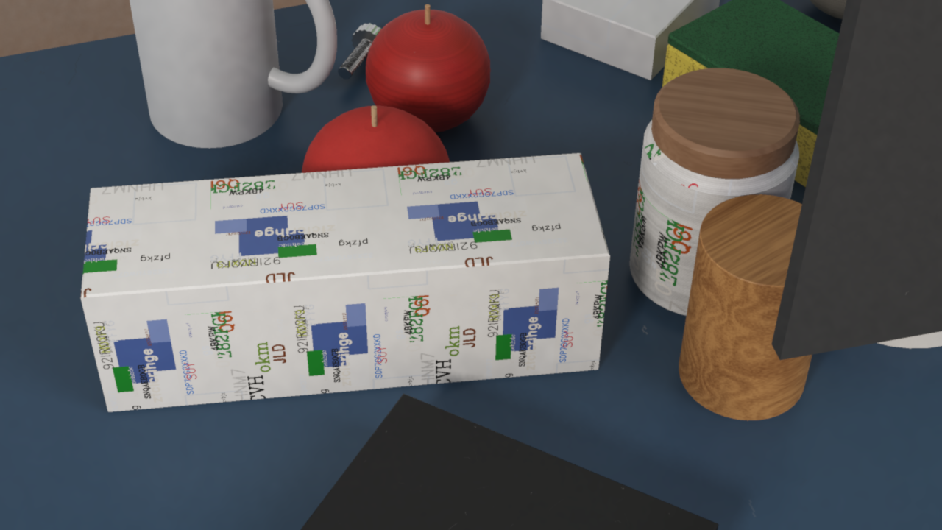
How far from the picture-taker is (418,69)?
72.4 cm

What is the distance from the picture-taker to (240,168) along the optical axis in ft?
2.437

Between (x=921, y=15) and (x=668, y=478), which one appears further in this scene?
(x=668, y=478)

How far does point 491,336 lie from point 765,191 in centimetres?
12.9

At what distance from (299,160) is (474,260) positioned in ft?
0.604

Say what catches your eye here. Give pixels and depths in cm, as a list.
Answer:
- box [343, 280]: 58.9 cm
- jar [705, 168]: 60.8 cm

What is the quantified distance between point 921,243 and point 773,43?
0.276 meters

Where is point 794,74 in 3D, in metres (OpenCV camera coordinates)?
(0.161, -0.095, 0.738)

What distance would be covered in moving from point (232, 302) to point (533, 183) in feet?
0.449

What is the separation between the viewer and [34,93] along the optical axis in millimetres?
786

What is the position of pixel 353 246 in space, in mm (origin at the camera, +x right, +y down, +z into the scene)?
(-48, -7, 600)

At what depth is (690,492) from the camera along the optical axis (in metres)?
0.598

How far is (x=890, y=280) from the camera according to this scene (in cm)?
51.2

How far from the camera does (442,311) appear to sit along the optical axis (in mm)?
608

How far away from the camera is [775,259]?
1.910 ft

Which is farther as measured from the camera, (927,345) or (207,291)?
(927,345)

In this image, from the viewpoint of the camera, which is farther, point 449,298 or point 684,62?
point 684,62

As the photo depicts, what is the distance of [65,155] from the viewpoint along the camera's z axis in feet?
2.457
